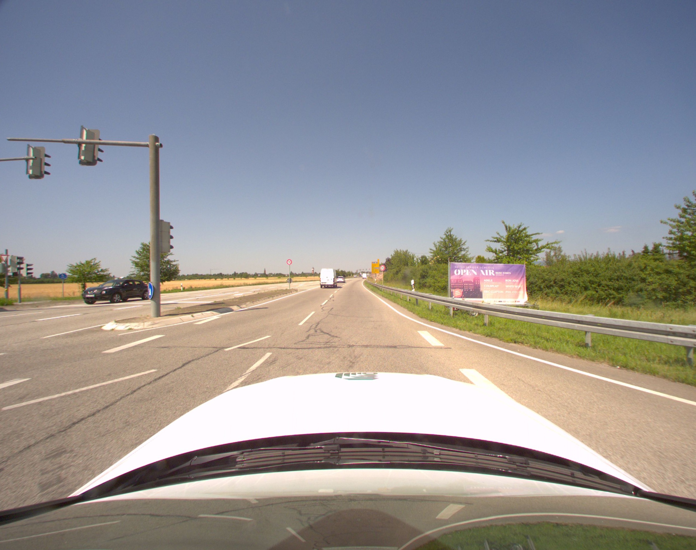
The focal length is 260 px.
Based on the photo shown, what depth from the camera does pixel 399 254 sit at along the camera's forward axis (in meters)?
47.2

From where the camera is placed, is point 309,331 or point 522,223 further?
point 522,223

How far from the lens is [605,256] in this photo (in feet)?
50.7

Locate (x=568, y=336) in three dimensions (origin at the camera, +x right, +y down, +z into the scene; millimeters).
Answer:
(5363, 1550, 6490)

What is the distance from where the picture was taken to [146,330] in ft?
24.5

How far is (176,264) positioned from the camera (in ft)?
134

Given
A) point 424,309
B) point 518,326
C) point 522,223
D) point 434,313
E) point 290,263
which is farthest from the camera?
point 290,263

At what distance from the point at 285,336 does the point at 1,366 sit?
193 inches

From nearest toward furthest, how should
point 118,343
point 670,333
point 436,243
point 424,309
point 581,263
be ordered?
point 670,333
point 118,343
point 424,309
point 581,263
point 436,243

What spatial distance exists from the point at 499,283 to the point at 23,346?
14814mm

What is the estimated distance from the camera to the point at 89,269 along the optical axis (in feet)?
111

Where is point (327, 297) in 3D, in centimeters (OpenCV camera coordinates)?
(-195, 178, 1972)

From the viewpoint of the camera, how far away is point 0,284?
3065cm

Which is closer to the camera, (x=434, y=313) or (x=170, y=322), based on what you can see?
(x=170, y=322)

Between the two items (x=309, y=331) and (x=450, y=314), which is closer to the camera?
(x=309, y=331)

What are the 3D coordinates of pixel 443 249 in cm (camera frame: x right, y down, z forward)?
(1014, -263, 2926)

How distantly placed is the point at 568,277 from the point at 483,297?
29.1ft

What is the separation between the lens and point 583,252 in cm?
1637

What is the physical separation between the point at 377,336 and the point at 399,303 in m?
7.86

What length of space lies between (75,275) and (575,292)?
50919 millimetres

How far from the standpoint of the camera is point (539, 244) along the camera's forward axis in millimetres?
19778

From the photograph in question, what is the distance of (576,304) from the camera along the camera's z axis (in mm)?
13279

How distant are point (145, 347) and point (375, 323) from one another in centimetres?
598
